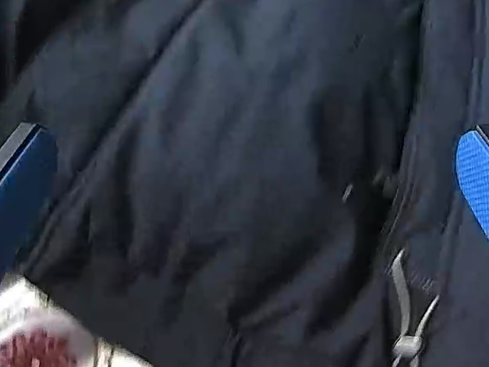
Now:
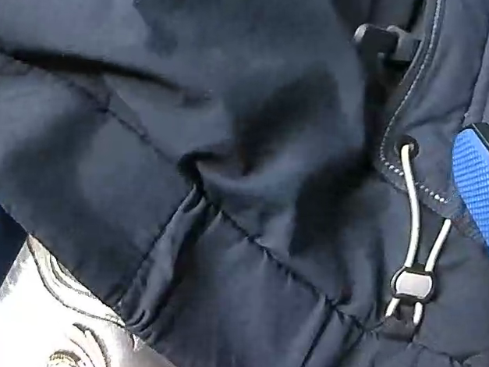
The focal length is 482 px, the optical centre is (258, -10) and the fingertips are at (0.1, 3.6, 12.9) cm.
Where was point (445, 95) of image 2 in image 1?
[428, 211]
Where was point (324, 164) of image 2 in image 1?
[330, 285]
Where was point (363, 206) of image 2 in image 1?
[365, 303]
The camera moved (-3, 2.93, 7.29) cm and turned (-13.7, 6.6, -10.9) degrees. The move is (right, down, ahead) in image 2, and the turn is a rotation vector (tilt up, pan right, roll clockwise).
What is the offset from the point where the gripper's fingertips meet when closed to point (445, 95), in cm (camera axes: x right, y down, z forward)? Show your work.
Same point in image 1: (428, 211)
Lens distortion: significant, but it mostly cancels in the depth
Without the rotation = (428, 211) rotated by (13.7, -6.6, 10.9) degrees = (328, 99)
Parallax in x = 328 − 445 = -117 px
Pixels from centre = 328 − 258 = 70 px
Depth = (focal length × move right − pixels from centre × move ahead) / parallax = (482 × (-3) − 70 × 7.29) / (-117) = (-1446 − 510.3) / (-117) = -1956.3 / (-117) = 16.7 cm
Right of the camera ≈ 7.0 cm
Down from the camera ≈ 3.9 cm
From the fingertips = (right, down, depth) − fingertips = (7.0, 3.9, 16.7) − (0.1, 3.6, 12.9) = (6.9, 0.3, 3.8) cm
If I closed now, would that point be between the fingertips? no
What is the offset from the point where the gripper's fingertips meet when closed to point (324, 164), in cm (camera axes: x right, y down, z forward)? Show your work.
Same point in image 1: (330, 285)
Lens distortion: significant, but it mostly cancels in the depth
Without the rotation = (330, 285) rotated by (13.7, -6.6, 10.9) degrees = (229, 146)
Parallax in x = 229 − 324 = -95 px
Pixels from centre = 229 − 258 = -29 px
Depth = (focal length × move right − pixels from centre × move ahead) / parallax = (482 × (-3) − (-29) × 7.29) / (-95) = (-1446 − (-211.41)) / (-95) = -1234.59 / (-95) = 13.0 cm
Right of the camera ≈ 1.9 cm
Down from the camera ≈ 5.0 cm
From the fingertips = (right, down, depth) − fingertips = (1.9, 5.0, 13.0) − (0.1, 3.6, 12.9) = (1.8, 1.4, 0.1) cm
If I closed now, would that point be between the fingertips? maybe
